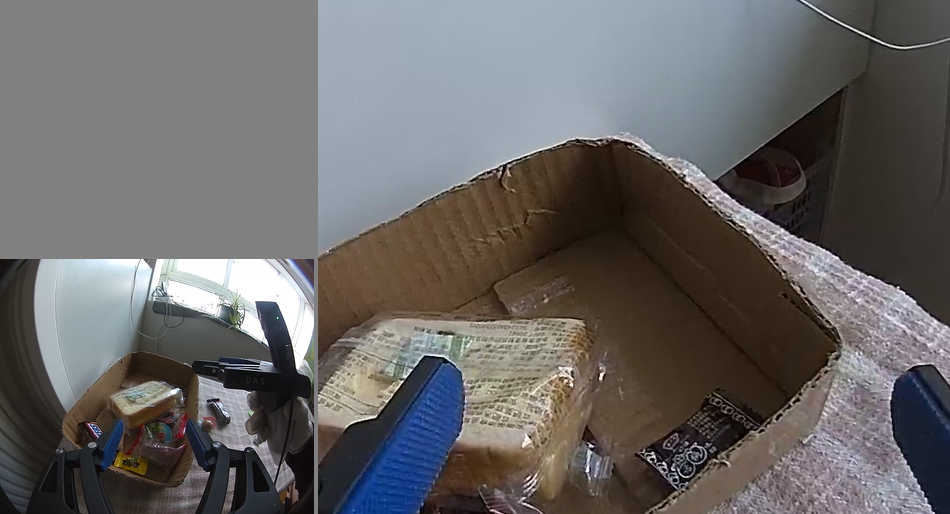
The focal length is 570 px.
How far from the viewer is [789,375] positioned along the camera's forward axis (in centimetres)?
22.5

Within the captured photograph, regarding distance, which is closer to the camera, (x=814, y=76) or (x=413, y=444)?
(x=413, y=444)

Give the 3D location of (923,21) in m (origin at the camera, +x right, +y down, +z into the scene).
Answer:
(0.316, -0.255, 0.527)

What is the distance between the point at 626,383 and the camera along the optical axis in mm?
249

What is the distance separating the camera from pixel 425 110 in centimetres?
29.4

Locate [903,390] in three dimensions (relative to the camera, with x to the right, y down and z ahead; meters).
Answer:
(0.053, 0.028, 0.103)

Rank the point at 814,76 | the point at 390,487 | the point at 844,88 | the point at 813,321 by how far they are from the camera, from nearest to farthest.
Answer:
the point at 390,487 → the point at 813,321 → the point at 814,76 → the point at 844,88

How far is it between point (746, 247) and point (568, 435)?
0.099 m

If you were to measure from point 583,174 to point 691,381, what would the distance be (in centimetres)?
11.6

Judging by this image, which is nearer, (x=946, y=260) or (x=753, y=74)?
(x=753, y=74)

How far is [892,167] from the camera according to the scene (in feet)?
2.208

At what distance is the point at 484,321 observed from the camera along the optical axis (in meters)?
0.235

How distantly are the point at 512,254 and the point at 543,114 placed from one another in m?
0.110

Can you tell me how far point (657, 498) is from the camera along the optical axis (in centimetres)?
21.0

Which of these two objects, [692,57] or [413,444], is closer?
[413,444]

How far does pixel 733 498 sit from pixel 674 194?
134 millimetres

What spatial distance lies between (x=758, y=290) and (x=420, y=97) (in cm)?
20.4

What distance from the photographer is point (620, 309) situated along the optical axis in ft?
0.907

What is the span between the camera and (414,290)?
270 mm

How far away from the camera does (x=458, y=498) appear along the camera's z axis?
0.181 m

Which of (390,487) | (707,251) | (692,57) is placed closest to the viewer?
(390,487)

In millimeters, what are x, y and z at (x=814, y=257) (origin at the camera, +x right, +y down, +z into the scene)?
(94, 1, 286)

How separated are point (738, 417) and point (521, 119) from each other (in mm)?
223
